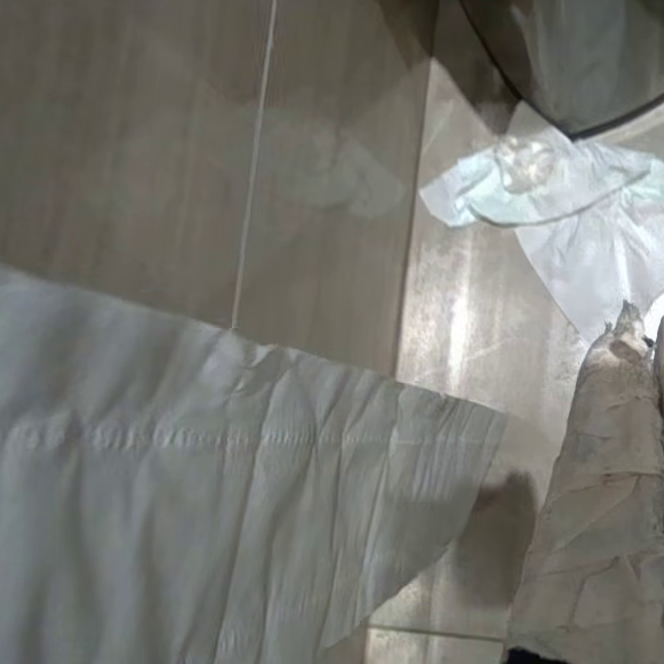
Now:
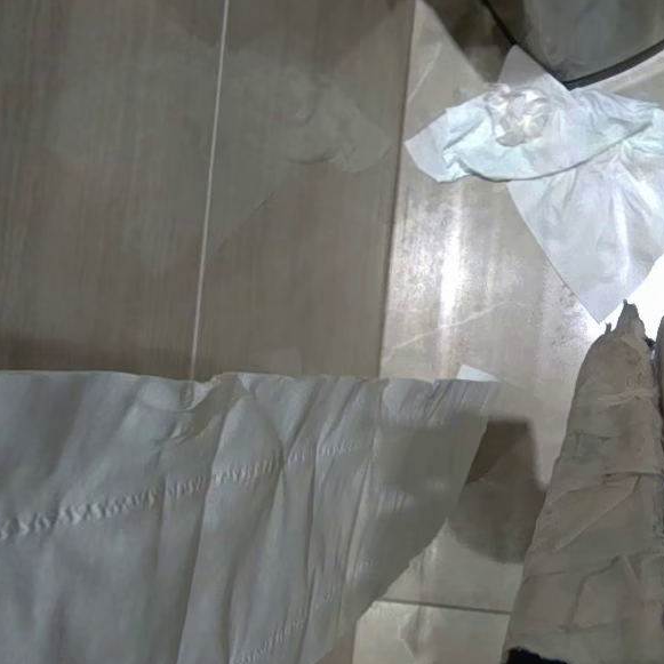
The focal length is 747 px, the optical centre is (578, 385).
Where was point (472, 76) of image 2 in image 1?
[482, 129]
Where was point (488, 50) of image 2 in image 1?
[497, 107]
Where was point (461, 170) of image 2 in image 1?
[471, 216]
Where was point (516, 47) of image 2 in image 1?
[523, 103]
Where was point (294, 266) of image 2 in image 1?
[316, 299]
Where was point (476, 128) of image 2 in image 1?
[485, 177]
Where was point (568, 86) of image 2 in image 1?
[572, 138]
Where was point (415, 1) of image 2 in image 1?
[430, 63]
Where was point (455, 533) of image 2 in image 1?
[461, 562]
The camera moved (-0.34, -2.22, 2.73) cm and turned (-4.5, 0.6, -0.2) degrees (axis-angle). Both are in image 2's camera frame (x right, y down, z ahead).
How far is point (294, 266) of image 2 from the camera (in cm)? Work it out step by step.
In image 1: (316, 299)
Lens distortion: small
With the camera's turn undone = (316, 299) rotated by (4.5, -0.6, 0.2) degrees = (304, 237)
Disparity in y = 237 - 266 = -29 px
Pixels from centre = 237 - 385 = -148 px
Depth = (focal length × move down - pixels from centre × move ahead) / disparity = (747 × (-2.22) - (-148) × 2.73) / (-29) = (-1658.34 - (-404.04)) / (-29) = -1254.3 / (-29) = 43.3 cm
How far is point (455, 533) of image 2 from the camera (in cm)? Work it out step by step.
In image 1: (461, 562)
Lens distortion: small
With the camera's turn undone = (461, 562) rotated by (4.5, -0.6, 0.2) degrees = (454, 501)
Disparity in y = 501 - 533 = -32 px
Pixels from centre = 501 - 385 = 116 px
Depth = (focal length × move down - pixels from centre × move ahead) / disparity = (747 × (-2.22) - 116 × 2.73) / (-32) = (-1658.34 - 316.68) / (-32) = -1975.02 / (-32) = 61.7 cm
